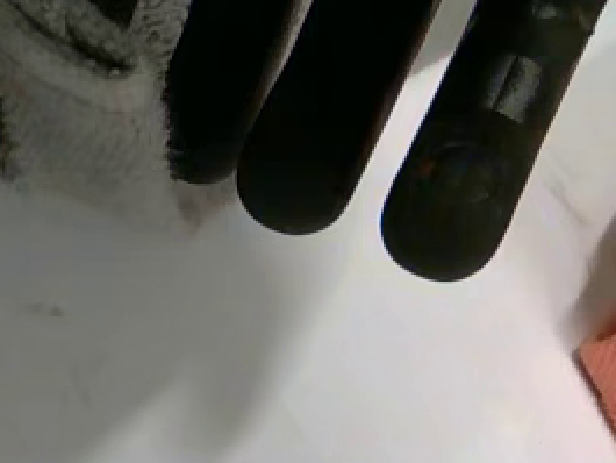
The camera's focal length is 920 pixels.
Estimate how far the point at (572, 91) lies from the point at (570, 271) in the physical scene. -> roughly 9.6 cm
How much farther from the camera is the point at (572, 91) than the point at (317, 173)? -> roughly 22.7 cm
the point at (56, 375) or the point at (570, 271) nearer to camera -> the point at (56, 375)
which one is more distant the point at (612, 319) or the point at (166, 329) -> the point at (612, 319)
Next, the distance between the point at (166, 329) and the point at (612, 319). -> roughly 15.7 cm
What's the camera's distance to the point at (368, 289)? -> roughly 20.4 cm
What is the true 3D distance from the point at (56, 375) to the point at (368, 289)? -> roughly 8.5 cm
